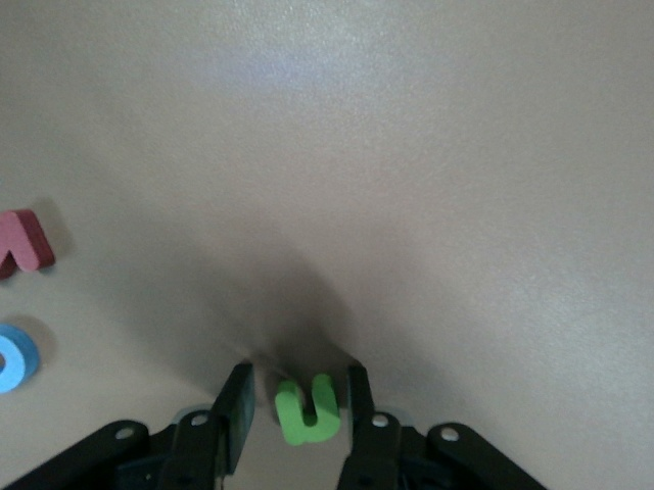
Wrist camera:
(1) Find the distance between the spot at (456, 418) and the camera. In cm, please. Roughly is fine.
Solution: about 16 cm
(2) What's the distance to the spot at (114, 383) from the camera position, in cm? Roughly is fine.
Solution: about 16 cm
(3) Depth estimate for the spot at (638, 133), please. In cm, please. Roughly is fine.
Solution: about 14 cm
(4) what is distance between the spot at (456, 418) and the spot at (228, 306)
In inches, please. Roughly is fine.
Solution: about 4 in
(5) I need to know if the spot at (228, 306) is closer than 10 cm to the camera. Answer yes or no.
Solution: no
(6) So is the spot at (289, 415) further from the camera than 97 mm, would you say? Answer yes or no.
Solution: yes
